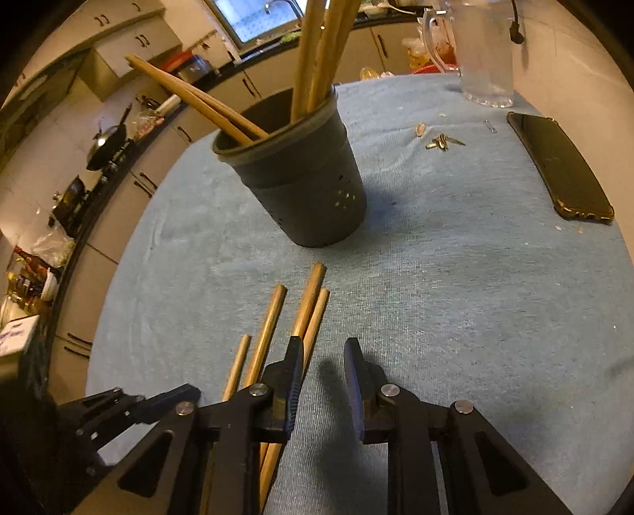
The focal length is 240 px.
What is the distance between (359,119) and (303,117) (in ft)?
0.660

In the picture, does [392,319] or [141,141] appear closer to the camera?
[392,319]

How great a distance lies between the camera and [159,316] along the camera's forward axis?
0.728 ft

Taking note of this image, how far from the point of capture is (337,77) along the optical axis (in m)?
0.965

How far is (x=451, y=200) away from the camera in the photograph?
0.161 meters

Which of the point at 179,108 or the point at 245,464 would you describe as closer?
the point at 245,464

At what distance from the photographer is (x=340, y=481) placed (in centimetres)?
10.5

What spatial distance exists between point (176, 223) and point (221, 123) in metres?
0.223

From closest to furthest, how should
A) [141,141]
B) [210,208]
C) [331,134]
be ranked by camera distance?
[331,134] → [210,208] → [141,141]

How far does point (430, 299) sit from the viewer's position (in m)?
0.137

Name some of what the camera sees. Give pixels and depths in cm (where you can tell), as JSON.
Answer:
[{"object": "clear glass jug", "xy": [483, 51]}, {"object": "dark grey holder", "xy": [305, 189], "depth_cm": 13.4}, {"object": "dark phone", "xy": [558, 170]}]

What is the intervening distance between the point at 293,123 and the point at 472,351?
15.2 cm

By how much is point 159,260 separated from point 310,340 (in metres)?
0.250

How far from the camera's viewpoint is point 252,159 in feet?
0.361

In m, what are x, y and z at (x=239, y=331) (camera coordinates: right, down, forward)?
(-0.062, 0.039, 0.176)

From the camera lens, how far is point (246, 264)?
8.05 inches

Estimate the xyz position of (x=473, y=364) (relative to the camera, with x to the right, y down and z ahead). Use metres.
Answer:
(0.085, 0.047, 0.111)

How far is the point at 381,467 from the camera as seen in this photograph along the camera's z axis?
10.3cm
